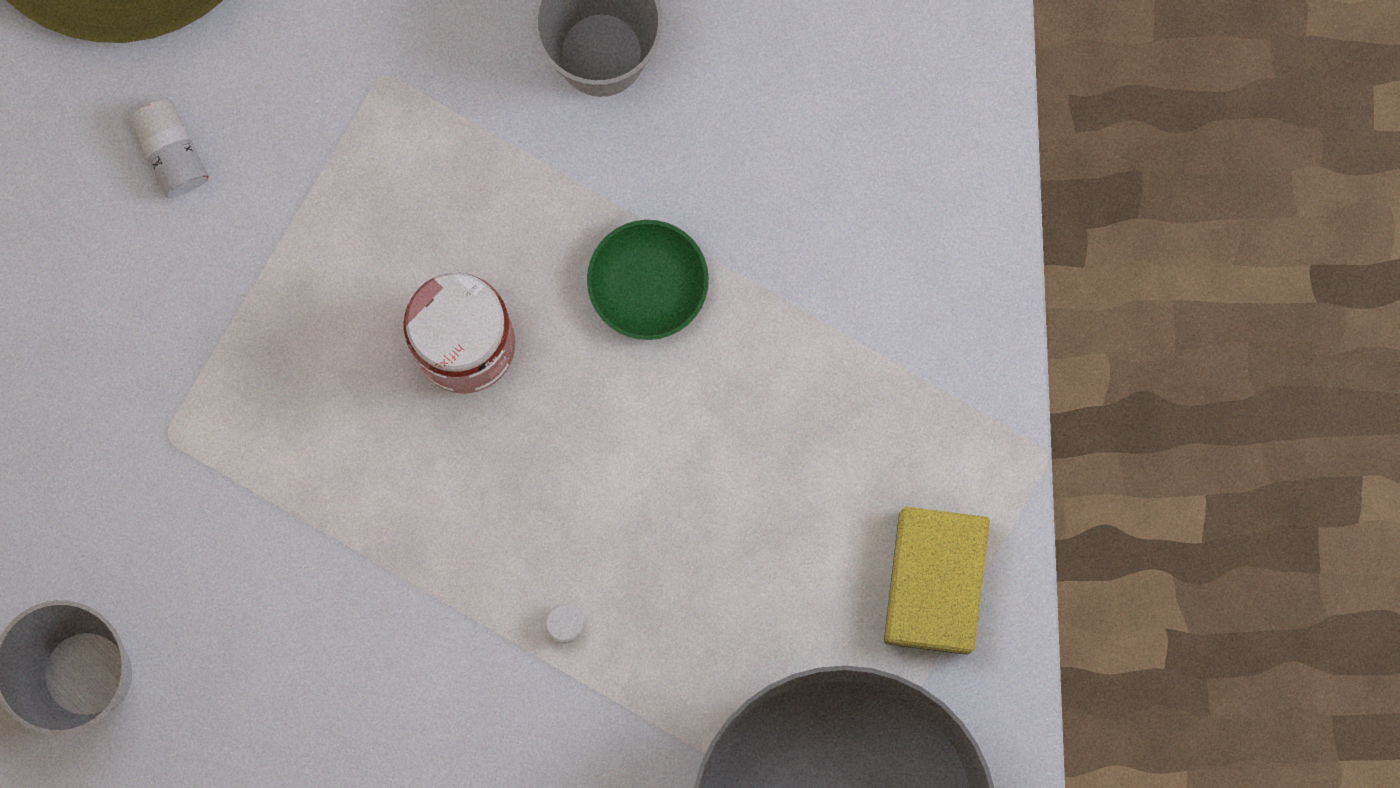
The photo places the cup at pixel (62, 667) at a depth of 2.34 m.
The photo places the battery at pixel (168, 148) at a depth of 2.36 m.
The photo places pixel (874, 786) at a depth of 2.33 m.
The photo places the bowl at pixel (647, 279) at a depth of 2.37 m.
